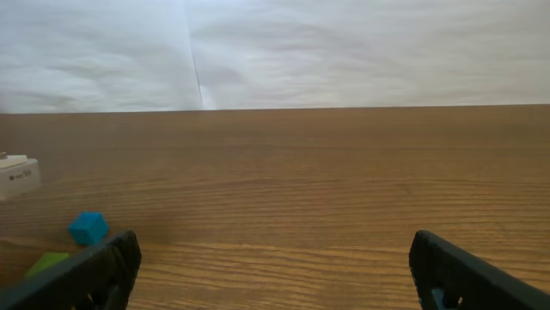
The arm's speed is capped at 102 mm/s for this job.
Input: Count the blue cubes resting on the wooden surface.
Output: One blue cube.
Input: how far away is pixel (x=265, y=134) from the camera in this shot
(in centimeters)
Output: Around 53.9 centimeters
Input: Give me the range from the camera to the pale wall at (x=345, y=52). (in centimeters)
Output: Around 55.5 centimeters
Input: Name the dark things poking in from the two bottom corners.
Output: The gripper's fingers.
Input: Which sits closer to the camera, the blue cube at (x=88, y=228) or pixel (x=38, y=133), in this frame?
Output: The blue cube at (x=88, y=228)
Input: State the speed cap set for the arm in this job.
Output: The arm's speed is capped at 102 mm/s.
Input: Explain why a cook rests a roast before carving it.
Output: Resting lets the juices settle back into the meat, so less runs out when it is cut.
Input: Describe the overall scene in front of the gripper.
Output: A brown wood-grain surface fills most of the view, with a wrinkled white sheet behind it. A few small objects sit at the left, including a blue cube, something green and a whitish object cut off by the edge. Two dark gripper fingers reach in from the bottom corners.
